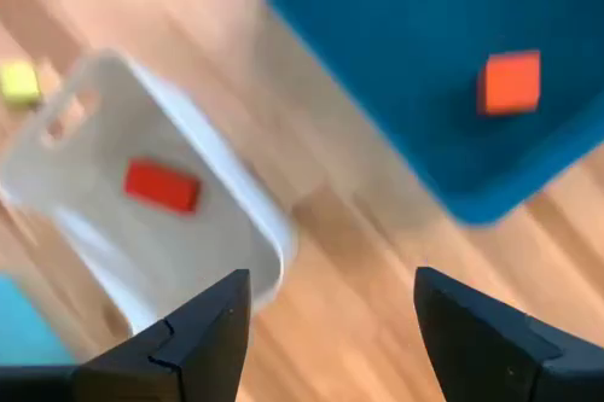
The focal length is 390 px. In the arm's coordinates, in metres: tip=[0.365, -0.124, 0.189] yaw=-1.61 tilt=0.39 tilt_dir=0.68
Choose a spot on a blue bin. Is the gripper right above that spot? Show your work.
Blue bin: at (404, 47)
Where the gripper would land: (379, 224)
Offset right in the picture ≈ 0.016 m
Offset up in the picture ≈ 0.130 m
Picture right, in the arm's axes = (cos(yaw), sin(yaw)) = (cos(-1.61), sin(-1.61)) = (-0.039, -0.999)
Picture up, in the arm's axes = (-sin(yaw), cos(yaw)) = (0.999, -0.039)
Move = offset right · picture right + offset up · picture up = 0.016 · (-0.039, -0.999) + 0.130 · (0.999, -0.039) = (0.129, -0.021) m
Goal = tip + move = (0.365, -0.124) + (0.129, -0.021) = (0.494, -0.145) m
Distance to move = √(0.129² + (-0.021)²) = 0.131 m
Lined up (within 0.02 m)? 0.131 ≥ 0.02, so no
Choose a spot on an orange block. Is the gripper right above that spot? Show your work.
Orange block: at (507, 88)
Where the gripper would land: (379, 224)
Offset right in the picture ≈ 0.080 m
Offset up in the picture ≈ 0.090 m
Picture right, in the arm's axes = (cos(yaw), sin(yaw)) = (cos(-1.61), sin(-1.61)) = (-0.039, -0.999)
Picture up, in the arm's axes = (-sin(yaw), cos(yaw)) = (0.999, -0.039)
Move = offset right · picture right + offset up · picture up = 0.080 · (-0.039, -0.999) + 0.090 · (0.999, -0.039) = (0.087, -0.083) m
Goal = tip + move = (0.365, -0.124) + (0.087, -0.083) = (0.452, -0.207) m
Distance to move = √(0.087² + (-0.083)²) = 0.120 m
Lined up (within 0.02 m)? 0.120 ≥ 0.02, so no
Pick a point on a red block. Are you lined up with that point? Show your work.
Red block: at (167, 187)
Where the gripper would land: (379, 224)
Offset right in the picture ≈ -0.168 m
Offset up in the picture ≈ 0.028 m
Picture right, in the arm's axes = (cos(yaw), sin(yaw)) = (cos(-1.61), sin(-1.61)) = (-0.039, -0.999)
Picture up, in the arm's axes = (-sin(yaw), cos(yaw)) = (0.999, -0.039)
Move = offset right · picture right + offset up · picture up = -0.168 · (-0.039, -0.999) + 0.028 · (0.999, -0.039) = (0.035, 0.167) m
Goal = tip + move = (0.365, -0.124) + (0.035, 0.167) = (0.400, 0.043) m
Distance to move = √(0.035² + 0.167²) = 0.171 m
Lined up (within 0.02 m)? 0.171 ≥ 0.02, so no
